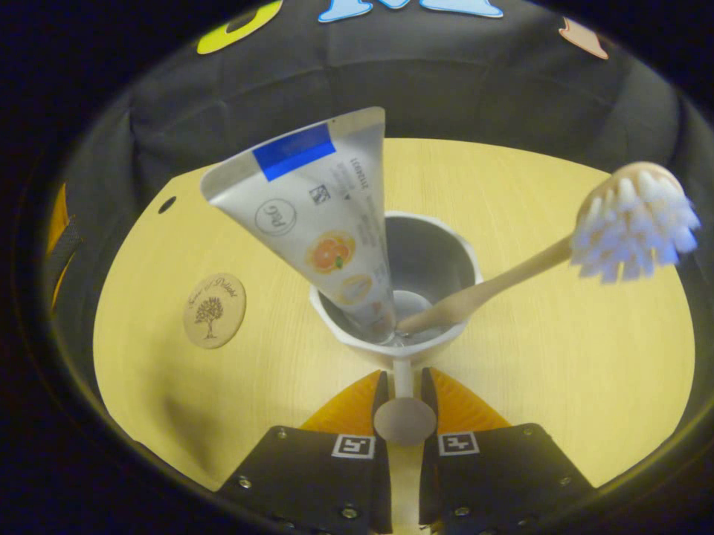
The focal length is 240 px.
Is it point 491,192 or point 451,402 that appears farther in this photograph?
point 491,192

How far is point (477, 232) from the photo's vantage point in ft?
0.721

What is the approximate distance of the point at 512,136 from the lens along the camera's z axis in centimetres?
36.3

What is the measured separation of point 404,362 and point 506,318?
0.123 meters

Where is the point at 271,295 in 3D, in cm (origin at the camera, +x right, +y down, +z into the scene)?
(-8.4, 2.9, 21.8)

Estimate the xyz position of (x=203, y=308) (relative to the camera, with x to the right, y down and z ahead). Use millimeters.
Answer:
(-172, 48, 218)

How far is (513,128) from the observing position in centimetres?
34.4

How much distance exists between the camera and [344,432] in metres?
0.072

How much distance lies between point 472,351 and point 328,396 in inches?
4.78

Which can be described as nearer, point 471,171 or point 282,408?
point 282,408

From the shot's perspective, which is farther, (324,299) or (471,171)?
(471,171)

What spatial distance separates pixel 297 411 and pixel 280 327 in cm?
8.4

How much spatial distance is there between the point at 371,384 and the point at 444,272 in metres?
0.087

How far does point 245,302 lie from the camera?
0.217 meters

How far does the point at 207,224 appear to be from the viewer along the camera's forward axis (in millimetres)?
299

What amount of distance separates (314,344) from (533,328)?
0.188 meters

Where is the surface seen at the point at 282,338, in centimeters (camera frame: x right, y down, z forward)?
(-6.7, 6.8, 19.4)

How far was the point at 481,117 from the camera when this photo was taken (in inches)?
13.75

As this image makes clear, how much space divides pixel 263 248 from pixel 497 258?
245 millimetres

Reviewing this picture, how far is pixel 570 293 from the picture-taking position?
163 millimetres

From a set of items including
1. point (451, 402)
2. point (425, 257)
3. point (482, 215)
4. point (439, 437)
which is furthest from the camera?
point (482, 215)

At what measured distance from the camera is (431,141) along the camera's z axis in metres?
0.332

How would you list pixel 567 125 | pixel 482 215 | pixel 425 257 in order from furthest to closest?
pixel 567 125, pixel 482 215, pixel 425 257
